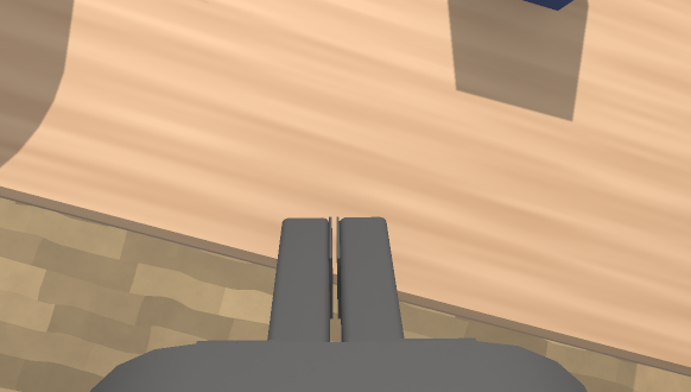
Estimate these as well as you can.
<question>Checking: how far is the point at (657, 77) from my camera right now, in centimeters?</question>
<answer>About 19.0 centimeters.</answer>
<question>What's the depth to the point at (606, 80), in centimeters?</question>
<answer>About 18.6 centimeters.</answer>
<question>distance from the point at (73, 50) to the point at (488, 76), in centimeters?</question>
<answer>About 10.6 centimeters.</answer>
<question>Could you estimate how far the point at (122, 347) is from the camera, in centimeters?</question>
<answer>About 85.1 centimeters.</answer>
